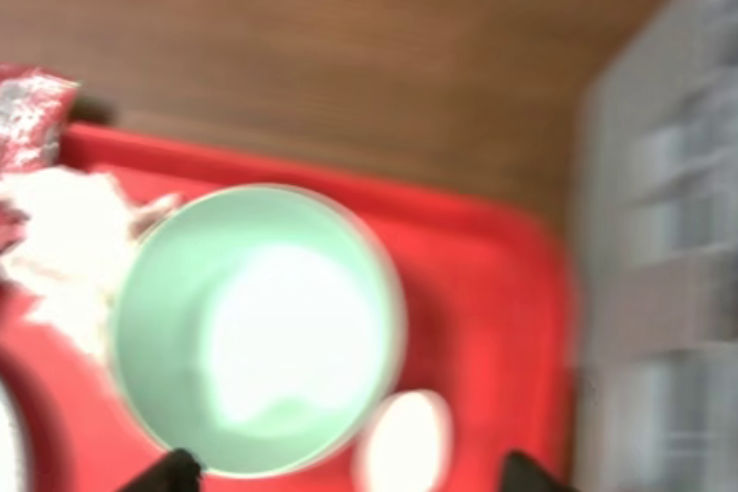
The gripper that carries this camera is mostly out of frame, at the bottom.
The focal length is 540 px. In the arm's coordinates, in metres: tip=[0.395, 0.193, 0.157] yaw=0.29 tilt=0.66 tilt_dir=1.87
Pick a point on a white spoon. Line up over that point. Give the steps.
White spoon: pixel (406, 443)
Where the gripper would land: (350, 437)
Error right in the image: about 0.026 m
Error up in the image: about -0.005 m
Image right, in the arm's axes = (cos(yaw), sin(yaw)) = (cos(0.29), sin(0.29)) = (0.958, 0.286)
Image up, in the arm's axes = (-sin(yaw), cos(yaw)) = (-0.286, 0.958)
Move = error right * image right + error up * image up = 0.026 * (0.958, 0.286) + (-0.005) * (-0.286, 0.958) = (0.026, 0.003) m
Goal = tip + move = (0.395, 0.193) + (0.026, 0.003) = (0.421, 0.196) m
Distance to move = sqrt(0.026^2 + 0.003^2) = 0.026 m
Lined up before the move (within 0.02 m)? 0.026 >= 0.02, so no
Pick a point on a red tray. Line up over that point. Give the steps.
Red tray: pixel (479, 262)
Where the gripper would land: (350, 437)
Error right in the image: about 0.064 m
Error up in the image: about 0.083 m
Image right, in the arm's axes = (cos(yaw), sin(yaw)) = (cos(0.29), sin(0.29)) = (0.958, 0.286)
Image up, in the arm's axes = (-sin(yaw), cos(yaw)) = (-0.286, 0.958)
Move = error right * image right + error up * image up = 0.064 * (0.958, 0.286) + 0.083 * (-0.286, 0.958) = (0.038, 0.098) m
Goal = tip + move = (0.395, 0.193) + (0.038, 0.098) = (0.433, 0.291) m
Distance to move = sqrt(0.038^2 + 0.098^2) = 0.105 m
Lined up before the move (within 0.02 m)? 0.105 >= 0.02, so no
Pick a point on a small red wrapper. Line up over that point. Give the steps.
Small red wrapper: pixel (9, 141)
Where the gripper would land: (350, 437)
Error right in the image: about -0.172 m
Error up in the image: about 0.139 m
Image right, in the arm's axes = (cos(yaw), sin(yaw)) = (cos(0.29), sin(0.29)) = (0.958, 0.286)
Image up, in the arm's axes = (-sin(yaw), cos(yaw)) = (-0.286, 0.958)
Move = error right * image right + error up * image up = -0.172 * (0.958, 0.286) + 0.139 * (-0.286, 0.958) = (-0.205, 0.084) m
Goal = tip + move = (0.395, 0.193) + (-0.205, 0.084) = (0.190, 0.277) m
Distance to move = sqrt((-0.205)^2 + 0.084^2) = 0.222 m
Lined up before the move (within 0.02 m)? 0.222 >= 0.02, so no
